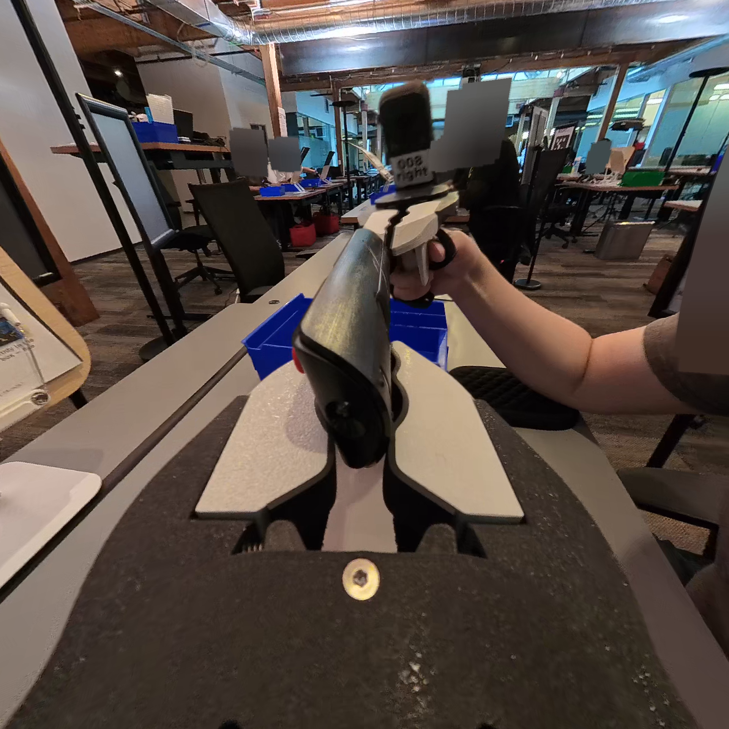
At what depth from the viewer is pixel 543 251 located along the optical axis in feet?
12.688

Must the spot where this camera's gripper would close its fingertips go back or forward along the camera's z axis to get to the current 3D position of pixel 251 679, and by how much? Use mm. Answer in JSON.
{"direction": "back", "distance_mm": 105}

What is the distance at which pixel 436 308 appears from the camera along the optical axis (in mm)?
560

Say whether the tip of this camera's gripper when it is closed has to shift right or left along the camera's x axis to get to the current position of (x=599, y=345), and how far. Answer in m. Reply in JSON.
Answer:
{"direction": "right", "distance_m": 0.286}

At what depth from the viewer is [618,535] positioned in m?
0.300

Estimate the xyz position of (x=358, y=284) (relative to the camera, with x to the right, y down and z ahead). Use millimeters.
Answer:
(-2, -28, 105)

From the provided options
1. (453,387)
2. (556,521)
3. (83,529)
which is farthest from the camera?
(83,529)

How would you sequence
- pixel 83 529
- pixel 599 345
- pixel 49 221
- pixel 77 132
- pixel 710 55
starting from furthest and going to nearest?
pixel 710 55
pixel 49 221
pixel 77 132
pixel 599 345
pixel 83 529

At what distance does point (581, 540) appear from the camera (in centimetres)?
5.9

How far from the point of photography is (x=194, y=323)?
2.447 meters

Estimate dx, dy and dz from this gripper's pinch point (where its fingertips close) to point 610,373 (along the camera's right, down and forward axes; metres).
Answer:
(0.284, 0.019, 0.207)

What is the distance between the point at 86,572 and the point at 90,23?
7.958m

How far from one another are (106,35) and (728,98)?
945.0 centimetres

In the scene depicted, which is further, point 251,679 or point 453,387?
point 453,387

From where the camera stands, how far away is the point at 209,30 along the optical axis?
164.22 inches

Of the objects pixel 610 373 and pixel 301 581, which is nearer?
pixel 301 581

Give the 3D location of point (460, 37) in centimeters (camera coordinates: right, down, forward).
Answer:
(140.3, -479.2, 447.5)

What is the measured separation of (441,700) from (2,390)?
0.396 m

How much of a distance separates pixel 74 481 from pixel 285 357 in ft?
0.932

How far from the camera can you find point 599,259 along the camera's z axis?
352.9 centimetres

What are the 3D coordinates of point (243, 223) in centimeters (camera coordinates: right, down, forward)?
(-54.3, -63.1, 136.9)

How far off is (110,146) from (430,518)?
99.2 cm

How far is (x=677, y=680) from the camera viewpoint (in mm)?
216

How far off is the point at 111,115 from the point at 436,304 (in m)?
0.886

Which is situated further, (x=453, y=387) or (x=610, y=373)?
(x=610, y=373)

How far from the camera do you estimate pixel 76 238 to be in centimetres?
406.5

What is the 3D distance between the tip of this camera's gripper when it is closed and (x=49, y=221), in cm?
554.8
